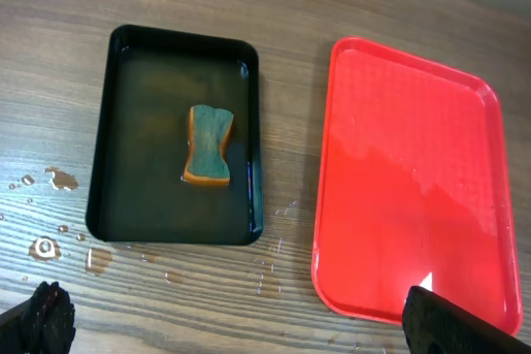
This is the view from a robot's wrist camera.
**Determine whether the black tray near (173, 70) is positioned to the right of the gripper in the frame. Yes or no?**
no

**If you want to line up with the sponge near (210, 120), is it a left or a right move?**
left

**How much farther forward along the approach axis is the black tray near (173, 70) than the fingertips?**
roughly 0.389 meters

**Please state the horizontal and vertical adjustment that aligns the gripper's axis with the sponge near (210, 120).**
0.032 meters to the left, 0.032 meters down

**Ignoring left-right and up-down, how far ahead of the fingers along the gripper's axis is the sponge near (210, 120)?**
roughly 0.321 meters

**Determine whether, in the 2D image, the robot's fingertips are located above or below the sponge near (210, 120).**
below

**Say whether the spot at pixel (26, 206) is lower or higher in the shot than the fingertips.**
higher

